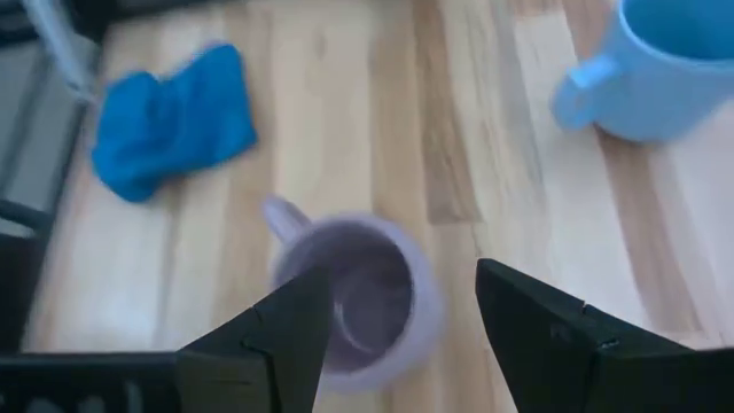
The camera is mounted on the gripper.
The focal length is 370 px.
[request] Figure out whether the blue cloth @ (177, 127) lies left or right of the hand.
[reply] That's left.
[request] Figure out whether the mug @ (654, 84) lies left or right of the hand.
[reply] That's right.
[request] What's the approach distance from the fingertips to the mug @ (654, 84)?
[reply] About 127 millimeters, forward only.
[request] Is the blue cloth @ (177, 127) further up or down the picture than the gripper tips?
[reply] The blue cloth @ (177, 127) is further up in the picture.
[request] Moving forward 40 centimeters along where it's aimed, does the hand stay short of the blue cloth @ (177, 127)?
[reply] nope
